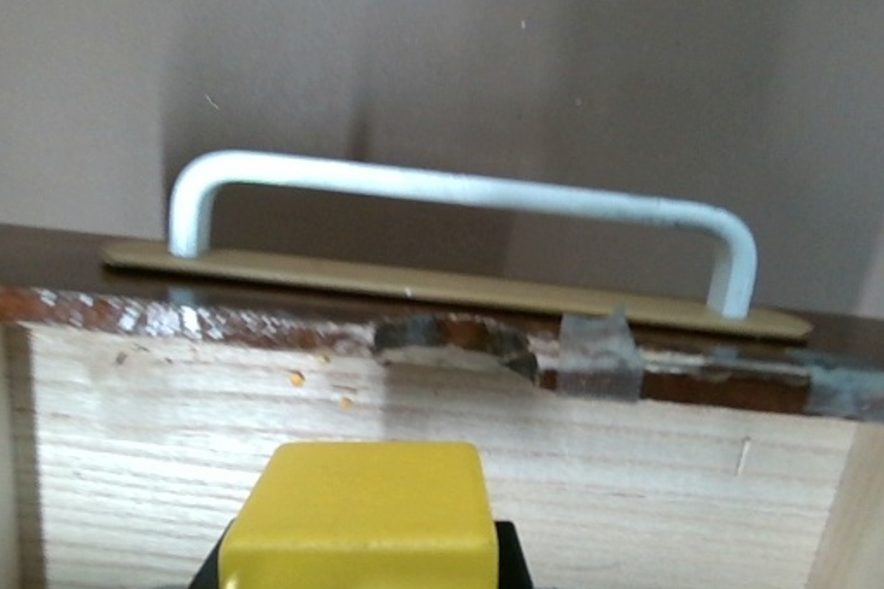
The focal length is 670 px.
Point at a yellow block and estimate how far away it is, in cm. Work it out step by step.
Pixel: (359, 544)
Opposite edges: (221, 583), (496, 583)
Size in pixels = 496 - 221 = 275 px
Real size: about 4.8 cm
Distance from the camera = focal length * real size / size in pixels = 670 * 4.8 / 275 = 11.7 cm
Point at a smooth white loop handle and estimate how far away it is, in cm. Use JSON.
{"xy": [206, 173], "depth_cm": 18.6}
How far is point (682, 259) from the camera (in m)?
0.340
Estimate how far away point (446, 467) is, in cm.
15.0
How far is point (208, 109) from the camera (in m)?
0.321
